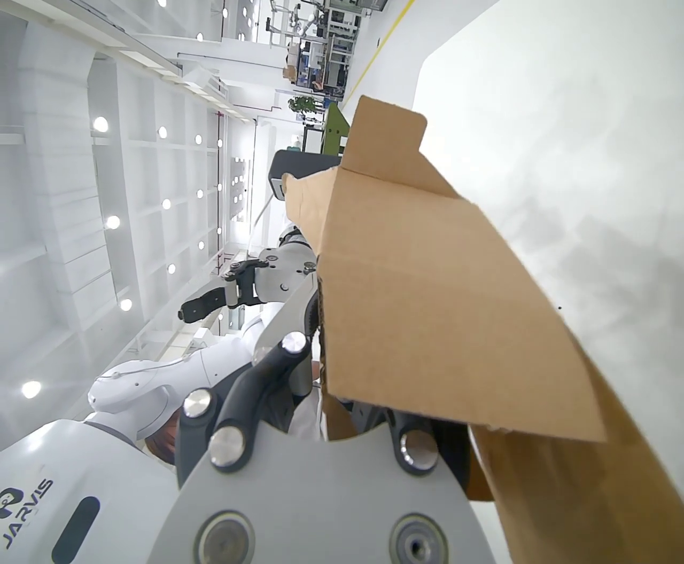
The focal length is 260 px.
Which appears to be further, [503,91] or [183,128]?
[183,128]

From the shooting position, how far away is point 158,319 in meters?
4.828

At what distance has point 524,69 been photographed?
0.826 feet

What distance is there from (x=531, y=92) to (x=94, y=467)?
0.671 metres

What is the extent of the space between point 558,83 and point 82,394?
5383 millimetres

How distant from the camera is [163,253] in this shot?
194.19 inches

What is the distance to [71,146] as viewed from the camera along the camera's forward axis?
3.225 metres

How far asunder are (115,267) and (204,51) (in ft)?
12.701

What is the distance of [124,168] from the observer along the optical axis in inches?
153.85

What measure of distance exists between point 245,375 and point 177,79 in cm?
614.5

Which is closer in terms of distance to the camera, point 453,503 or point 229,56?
point 453,503

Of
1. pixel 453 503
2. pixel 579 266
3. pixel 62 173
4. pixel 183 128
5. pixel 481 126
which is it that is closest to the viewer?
pixel 453 503

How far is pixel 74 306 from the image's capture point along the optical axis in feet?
11.053

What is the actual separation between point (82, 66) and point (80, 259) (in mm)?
2692

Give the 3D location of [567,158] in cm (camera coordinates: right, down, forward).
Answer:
(20.5, -9.8, 20.7)

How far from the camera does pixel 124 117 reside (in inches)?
150.86

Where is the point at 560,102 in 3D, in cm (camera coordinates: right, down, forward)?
(20.8, -15.3, 21.2)

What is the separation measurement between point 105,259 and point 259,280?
5.071 metres

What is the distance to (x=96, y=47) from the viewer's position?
3.111 meters

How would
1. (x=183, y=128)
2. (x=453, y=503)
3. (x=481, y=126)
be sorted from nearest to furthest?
(x=453, y=503)
(x=481, y=126)
(x=183, y=128)

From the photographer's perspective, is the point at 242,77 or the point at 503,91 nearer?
the point at 503,91

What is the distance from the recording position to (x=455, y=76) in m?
0.381

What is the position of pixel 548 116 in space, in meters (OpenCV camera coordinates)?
(0.205, -0.147, 0.225)
